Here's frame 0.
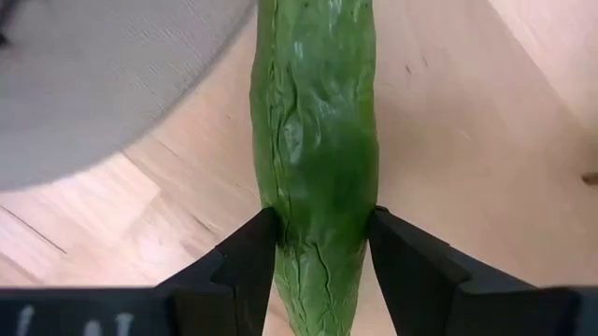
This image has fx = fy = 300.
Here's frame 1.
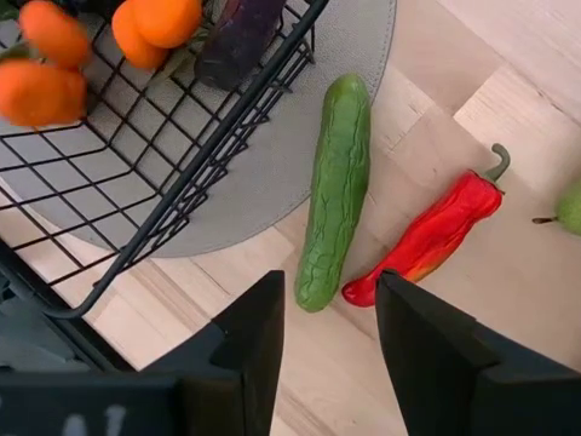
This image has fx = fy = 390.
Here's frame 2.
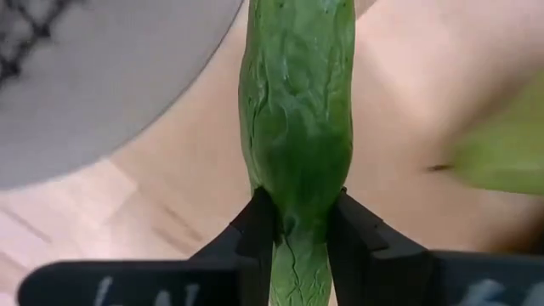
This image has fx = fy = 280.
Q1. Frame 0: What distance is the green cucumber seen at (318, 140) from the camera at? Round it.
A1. Judging by eye, the green cucumber seen at (318, 140) is 3 inches from the camera.

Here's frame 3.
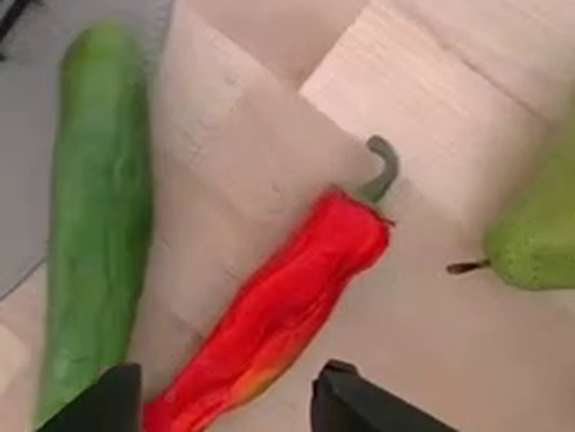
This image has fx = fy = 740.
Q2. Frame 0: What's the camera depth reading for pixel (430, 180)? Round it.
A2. Pixel (430, 180) sits 5 inches from the camera.

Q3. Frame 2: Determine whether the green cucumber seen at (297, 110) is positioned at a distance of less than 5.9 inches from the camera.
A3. Yes.

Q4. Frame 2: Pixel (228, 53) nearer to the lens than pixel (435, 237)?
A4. Yes.

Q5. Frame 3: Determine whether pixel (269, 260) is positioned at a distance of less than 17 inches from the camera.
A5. Yes.

